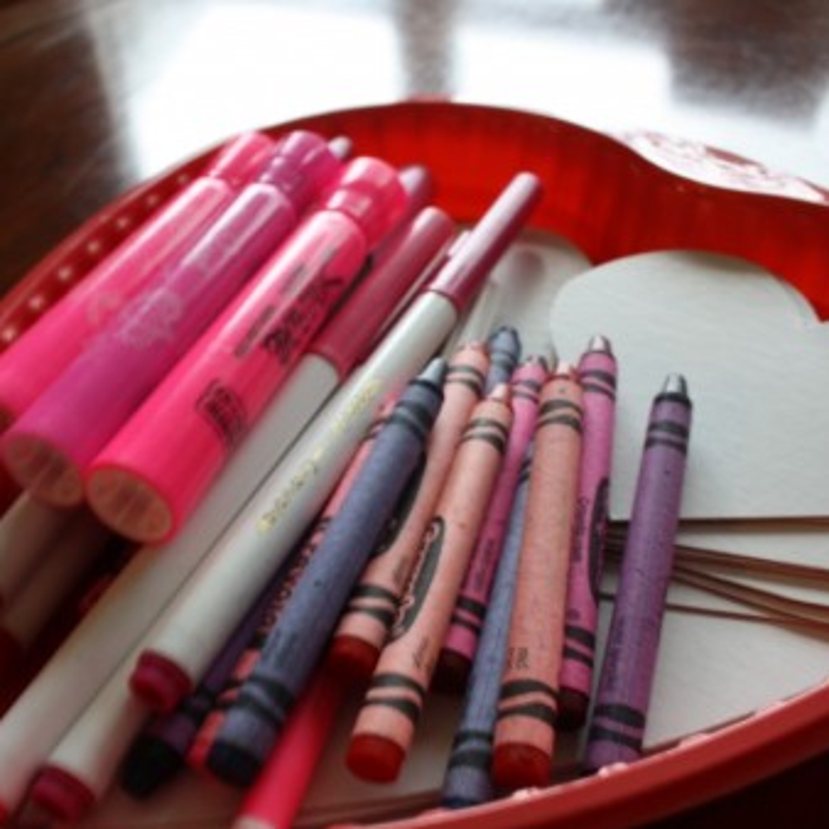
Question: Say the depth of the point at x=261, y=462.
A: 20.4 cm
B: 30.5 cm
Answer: B

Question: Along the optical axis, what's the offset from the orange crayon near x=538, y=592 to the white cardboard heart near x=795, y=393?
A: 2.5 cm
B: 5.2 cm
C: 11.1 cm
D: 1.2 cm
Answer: B

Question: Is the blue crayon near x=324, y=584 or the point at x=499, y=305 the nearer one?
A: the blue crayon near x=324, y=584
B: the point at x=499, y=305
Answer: A

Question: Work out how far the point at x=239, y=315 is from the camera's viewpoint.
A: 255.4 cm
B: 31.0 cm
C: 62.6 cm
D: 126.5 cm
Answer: B

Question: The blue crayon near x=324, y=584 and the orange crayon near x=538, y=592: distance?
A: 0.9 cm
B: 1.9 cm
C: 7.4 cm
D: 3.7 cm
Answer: D

